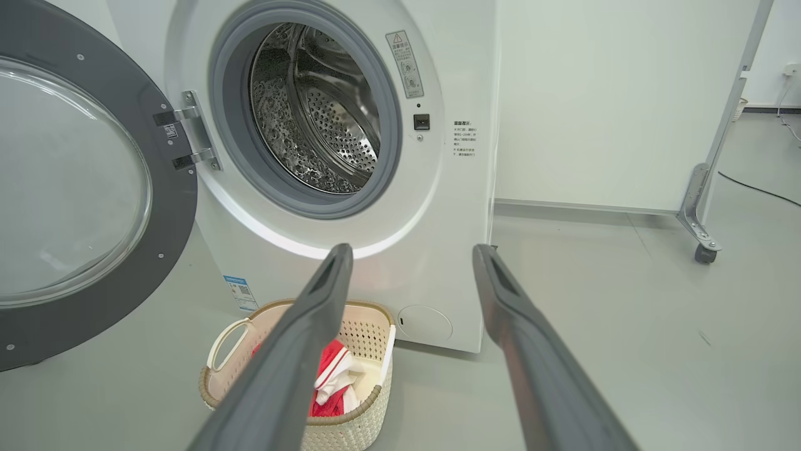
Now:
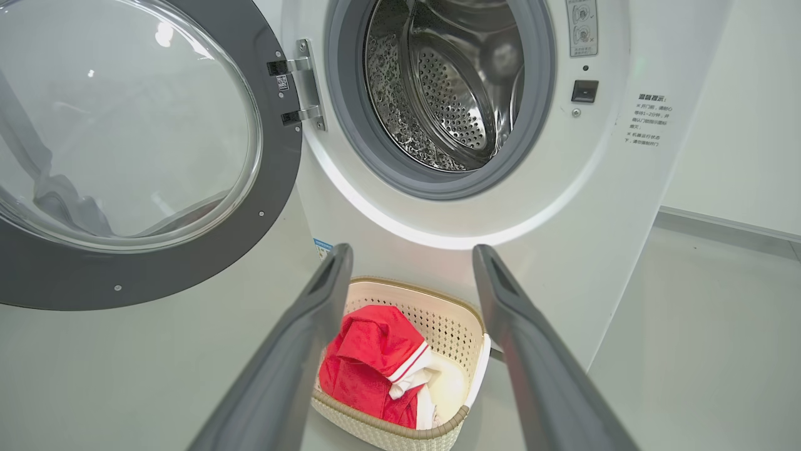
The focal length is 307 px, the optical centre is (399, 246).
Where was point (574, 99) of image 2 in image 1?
[416, 128]
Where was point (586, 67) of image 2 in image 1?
[418, 105]
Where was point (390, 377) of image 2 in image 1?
[315, 384]
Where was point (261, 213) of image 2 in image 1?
[161, 255]
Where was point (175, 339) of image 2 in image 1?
[81, 405]
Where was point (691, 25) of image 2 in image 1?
[475, 72]
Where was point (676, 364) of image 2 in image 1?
[553, 324]
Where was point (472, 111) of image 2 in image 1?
[362, 140]
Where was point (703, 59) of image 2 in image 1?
[487, 94]
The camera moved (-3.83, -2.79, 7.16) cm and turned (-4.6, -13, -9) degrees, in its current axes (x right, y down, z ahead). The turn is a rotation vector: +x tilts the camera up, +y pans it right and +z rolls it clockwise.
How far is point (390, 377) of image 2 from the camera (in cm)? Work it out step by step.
In image 1: (315, 384)
Lens distortion: small
With the camera's turn undone = (315, 384) rotated by (4.6, 13, 9) degrees = (371, 342)
Disparity in y = 342 - 377 = -35 px
Pixels from centre = 342 - 246 = 96 px
Depth = (focal length * move down - pixels from centre * move ahead) / disparity = (307 * (-2.79) - 96 * 7.16) / (-35) = (-856.53 - 687.36) / (-35) = -1543.89 / (-35) = 44.1 cm
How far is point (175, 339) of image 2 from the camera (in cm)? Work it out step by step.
In image 1: (81, 405)
Lens distortion: too large to triangulate
Depth by eye ~ 64.9 cm
